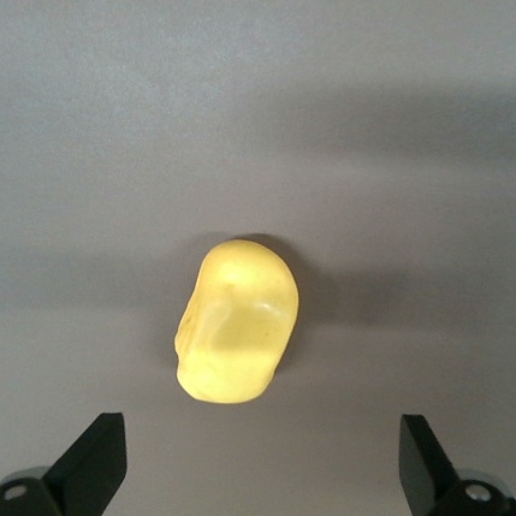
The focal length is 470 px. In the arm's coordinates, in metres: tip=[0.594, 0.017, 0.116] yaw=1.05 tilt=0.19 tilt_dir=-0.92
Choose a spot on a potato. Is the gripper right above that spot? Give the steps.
Potato: at (237, 324)
Where the gripper would land: (281, 358)
Error right in the picture ≈ -0.019 m
Error up in the picture ≈ 0.021 m
Picture right, in the arm's axes = (cos(yaw), sin(yaw)) = (cos(1.05), sin(1.05)) = (0.498, 0.867)
Picture up, in the arm's axes = (-sin(yaw), cos(yaw)) = (-0.867, 0.498)
Move = error right × picture right + error up × picture up = -0.019 × (0.498, 0.867) + 0.021 × (-0.867, 0.498) = (-0.028, -0.006) m
New position = tip + move = (0.594, 0.017) + (-0.028, -0.006) = (0.566, 0.011) m
Length of the move = √((-0.028)² + (-0.006)²) = 0.029 m
Lined up (within 0.02 m)? 0.029 ≥ 0.02, so no
